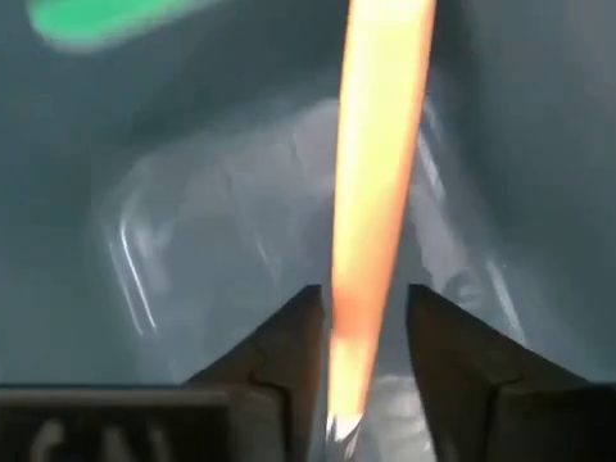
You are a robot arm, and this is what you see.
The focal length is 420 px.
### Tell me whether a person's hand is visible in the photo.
No, none is visible.

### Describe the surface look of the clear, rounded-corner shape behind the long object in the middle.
It looks smooth and glossy, with pale streaks of reflected light along its edges.

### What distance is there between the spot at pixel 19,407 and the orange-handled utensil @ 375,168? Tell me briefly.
Roughly 7.3 cm.

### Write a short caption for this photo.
Gripper around a long orange handle

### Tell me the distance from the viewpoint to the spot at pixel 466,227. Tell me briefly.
Around 13.3 cm.

